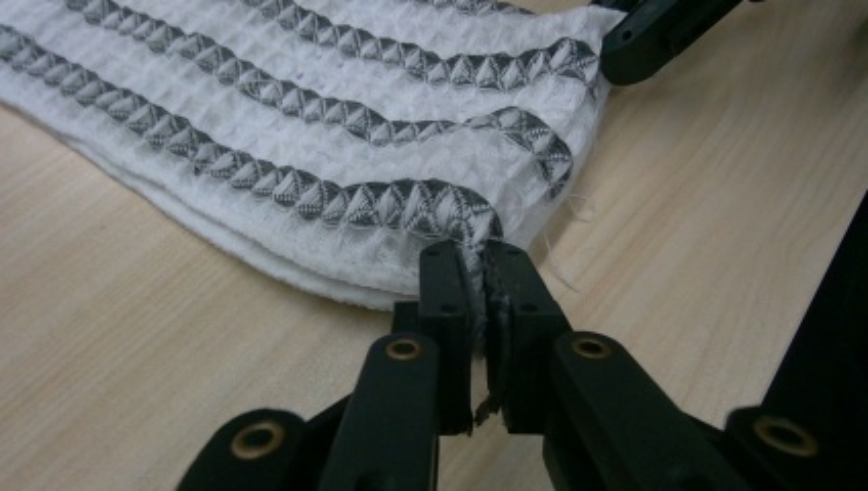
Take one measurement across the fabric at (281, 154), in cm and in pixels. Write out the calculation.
Real size ≈ 17.8 cm
Edges: (84, 154), (584, 154)
Apparent size = 584 - 84 = 500 px
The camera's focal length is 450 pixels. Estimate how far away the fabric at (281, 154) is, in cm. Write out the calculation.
Depth = focal length × real size / apparent size = 450 × 17.8 / 500 = 16.0 cm
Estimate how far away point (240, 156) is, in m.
0.157
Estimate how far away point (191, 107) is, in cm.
17.0
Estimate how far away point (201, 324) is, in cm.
13.0
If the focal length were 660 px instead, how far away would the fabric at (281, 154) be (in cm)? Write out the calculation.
Depth = focal length × real size / apparent size = 660 × 17.8 / 500 = 23.5 cm
